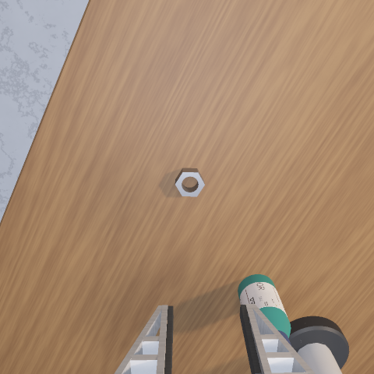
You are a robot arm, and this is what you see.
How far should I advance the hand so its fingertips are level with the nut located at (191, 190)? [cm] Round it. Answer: approximately 21 centimeters
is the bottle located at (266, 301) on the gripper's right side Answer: yes
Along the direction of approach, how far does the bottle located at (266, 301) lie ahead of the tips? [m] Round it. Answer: approximately 0.17 meters
